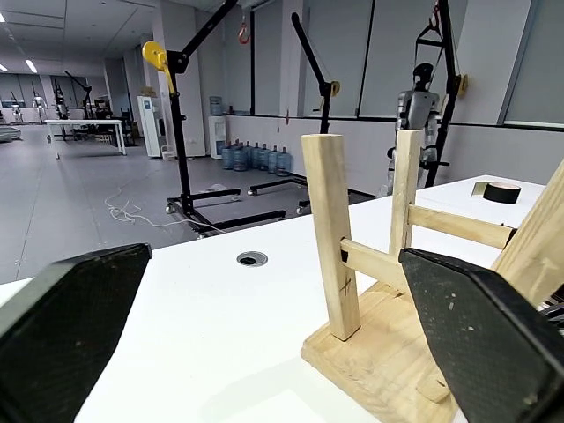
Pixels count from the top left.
> What's the depth to the surface at (x=110, y=335) (inches)?
2.9
> From this vantage point, how far off is the surface at (x=501, y=206) (inches)?
32.8
> What is the distance between the camera and the surface at (x=448, y=269) (inches)?
2.8
> Which sits closer to the camera, the surface at (x=361, y=337) or the surface at (x=248, y=325), in this frame?
surface at (x=361, y=337)
> the depth at the surface at (x=374, y=339) (inches)?
11.6
> Depth estimate for the surface at (x=288, y=265), please. Measure in inches.
19.0
